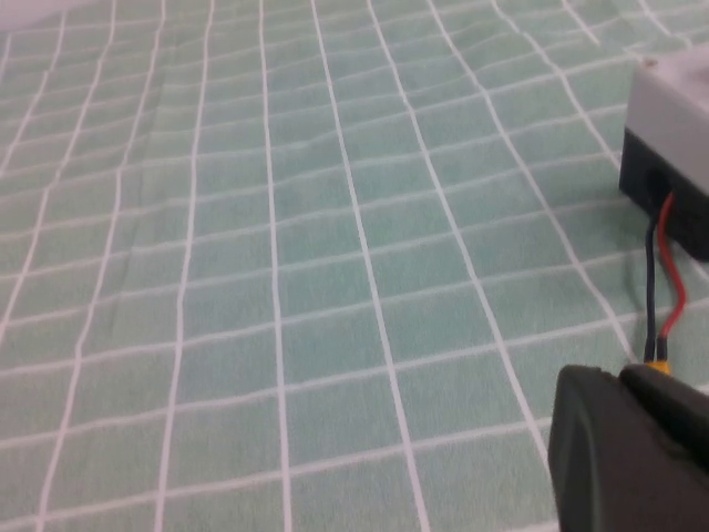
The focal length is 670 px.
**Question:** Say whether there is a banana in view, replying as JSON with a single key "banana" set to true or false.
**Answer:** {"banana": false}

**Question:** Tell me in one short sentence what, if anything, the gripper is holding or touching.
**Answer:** The gripper doesn't appear to be holding anything.

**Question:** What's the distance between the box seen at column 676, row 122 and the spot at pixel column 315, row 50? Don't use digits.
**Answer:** three hundred nineteen millimetres

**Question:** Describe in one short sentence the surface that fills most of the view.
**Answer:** It is a pale green cloth-like surface with a grid of white lines.

